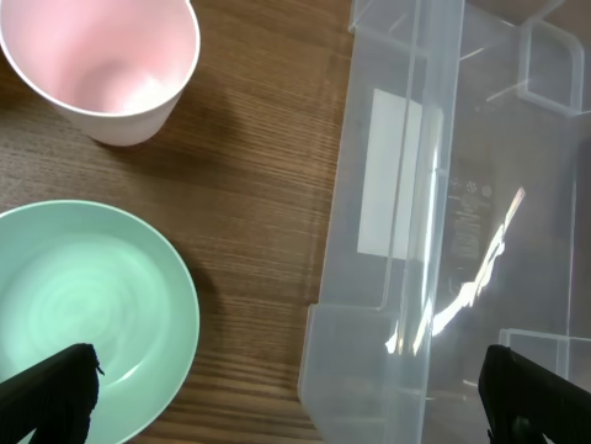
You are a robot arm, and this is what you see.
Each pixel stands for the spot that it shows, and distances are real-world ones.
pixel (138,244) to pixel (434,67) dist: 171 mm
pixel (584,119) depth value: 378 mm
pixel (564,361) vs pixel (434,67) nearer camera: Pixel (434,67)
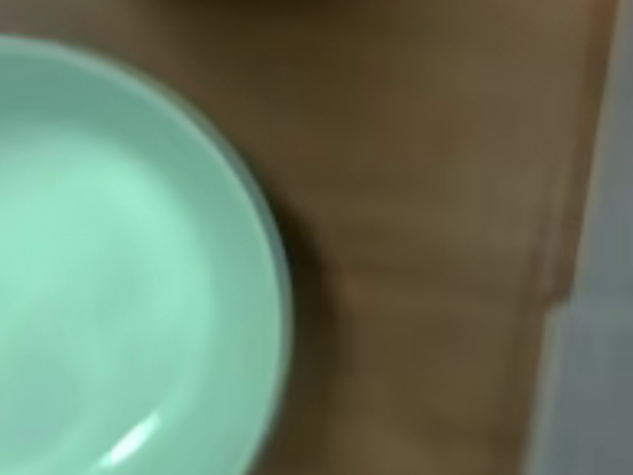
pixel (250,90) to pixel (536,63) dist: 79 mm
pixel (142,375) depth value: 275 mm
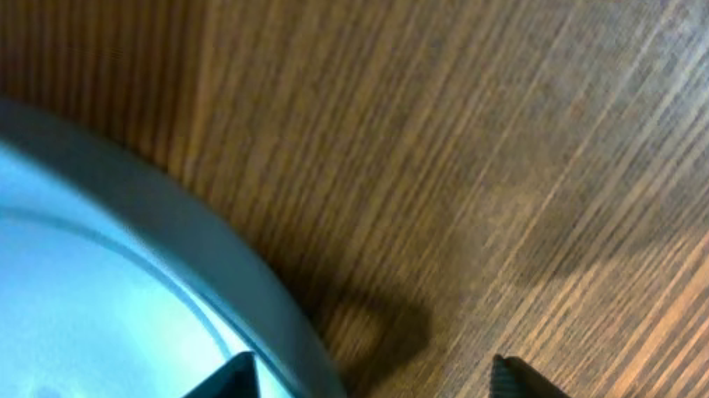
pixel (225,85) to pixel (499,168) dist: 63 mm
pixel (225,85) depth value: 102 mm
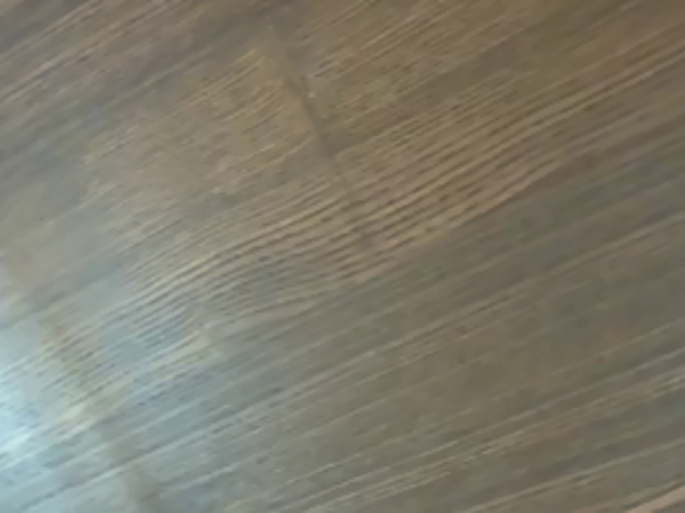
pixel (175,52) to pixel (116,470) dist: 167 mm
pixel (234,373) depth value: 323 mm
